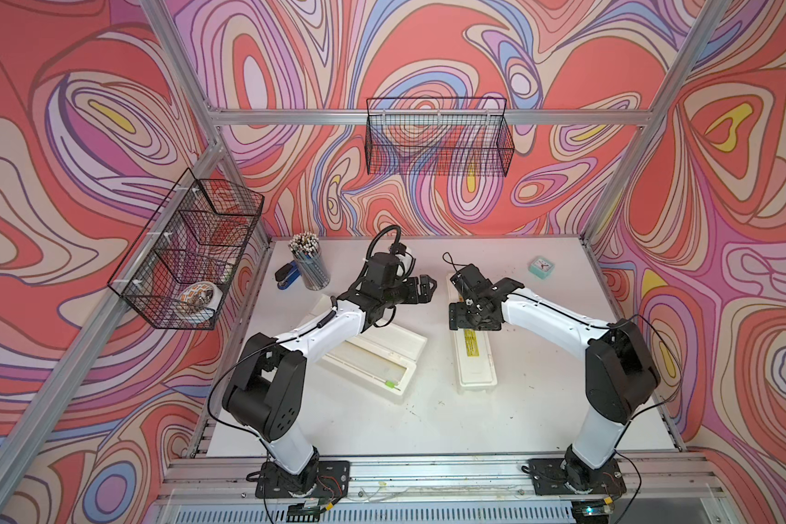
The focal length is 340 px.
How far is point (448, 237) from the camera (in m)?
1.26
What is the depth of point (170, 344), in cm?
78.5
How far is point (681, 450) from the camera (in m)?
0.83
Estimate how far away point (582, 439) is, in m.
0.62
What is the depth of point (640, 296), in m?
0.98
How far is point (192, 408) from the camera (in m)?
0.85
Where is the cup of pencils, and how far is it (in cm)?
(305, 247), 95.3 cm
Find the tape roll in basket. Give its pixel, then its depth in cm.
(200, 294), 74.3 cm
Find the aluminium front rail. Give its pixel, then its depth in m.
(443, 496), 0.736 m
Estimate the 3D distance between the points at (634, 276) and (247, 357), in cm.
104.9
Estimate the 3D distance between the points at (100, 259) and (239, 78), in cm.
53.7
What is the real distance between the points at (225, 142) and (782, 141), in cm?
125.8
